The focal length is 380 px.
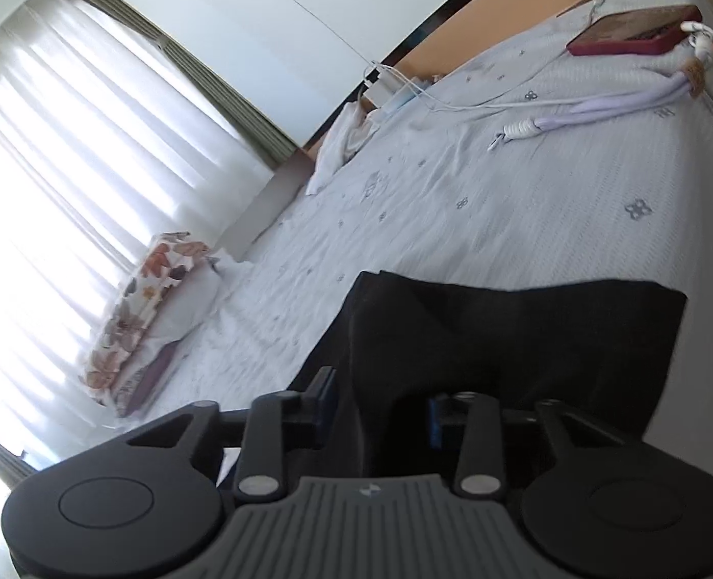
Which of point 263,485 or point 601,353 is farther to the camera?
point 601,353

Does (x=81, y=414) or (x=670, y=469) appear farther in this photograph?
(x=81, y=414)

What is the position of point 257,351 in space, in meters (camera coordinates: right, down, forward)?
(-0.132, 0.082, 0.491)

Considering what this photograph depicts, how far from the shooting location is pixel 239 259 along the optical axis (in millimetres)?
1696

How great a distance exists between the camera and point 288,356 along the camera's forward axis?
0.380 m

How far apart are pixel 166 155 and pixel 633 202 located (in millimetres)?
1827

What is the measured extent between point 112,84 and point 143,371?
54.70 inches

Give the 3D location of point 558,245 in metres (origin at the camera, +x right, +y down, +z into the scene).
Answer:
(0.093, -0.020, 0.157)

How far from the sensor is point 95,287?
1.447 meters

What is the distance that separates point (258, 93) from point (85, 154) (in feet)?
2.938

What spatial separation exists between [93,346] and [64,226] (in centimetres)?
67.9

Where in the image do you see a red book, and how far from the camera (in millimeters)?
(636, 30), 189 millimeters

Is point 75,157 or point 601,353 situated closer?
point 601,353

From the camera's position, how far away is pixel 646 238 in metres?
0.116

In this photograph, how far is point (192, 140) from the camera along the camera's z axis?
1575 millimetres

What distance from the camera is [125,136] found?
1.452 m

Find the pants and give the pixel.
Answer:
(519, 337)

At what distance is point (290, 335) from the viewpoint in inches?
16.56

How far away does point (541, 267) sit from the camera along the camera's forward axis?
0.519ft
